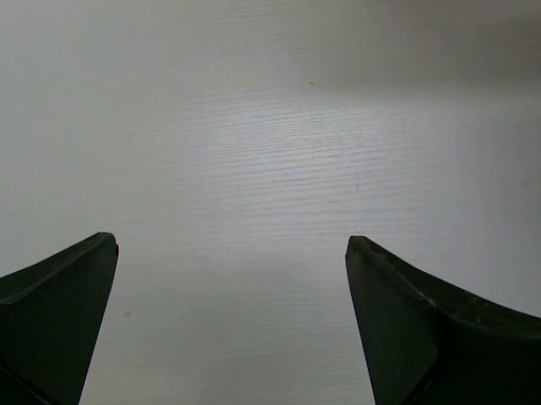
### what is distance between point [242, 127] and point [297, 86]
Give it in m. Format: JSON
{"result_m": 0.052}

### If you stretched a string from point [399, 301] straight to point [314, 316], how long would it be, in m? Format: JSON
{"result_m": 0.204}

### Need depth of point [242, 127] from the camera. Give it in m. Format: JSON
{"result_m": 0.313}

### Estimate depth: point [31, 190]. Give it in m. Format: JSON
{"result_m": 0.304}

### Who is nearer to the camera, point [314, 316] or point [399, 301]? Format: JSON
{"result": "point [399, 301]"}

